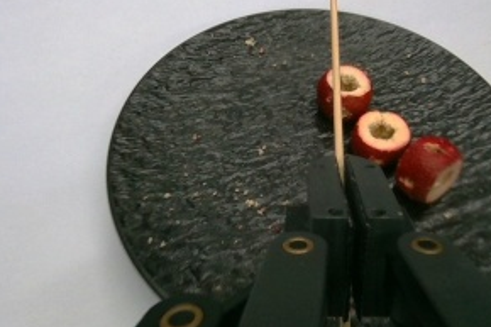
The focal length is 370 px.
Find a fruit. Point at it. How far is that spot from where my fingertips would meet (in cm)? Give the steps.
Where the fingertips would meet: at (336, 187), depth ~ 11.2 cm
Fruit: at (429, 170), depth ~ 16.2 cm
Forward = object depth - fingertip depth = 16.2 - 11.2 = 5.0 cm
Right of the fingertips ~ 4.6 cm
Down from the fingertips ~ -0.5 cm
Total distance = sqrt(forward**2 + right**2 + down**2) = sqrt(5.0**2 + 4.6**2 + (-0.5)**2) = 6.8 cm
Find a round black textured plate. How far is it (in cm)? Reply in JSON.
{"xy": [222, 131], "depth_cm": 19.1}
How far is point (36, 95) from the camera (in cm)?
21.1
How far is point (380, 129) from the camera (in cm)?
18.9
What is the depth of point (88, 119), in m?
0.205
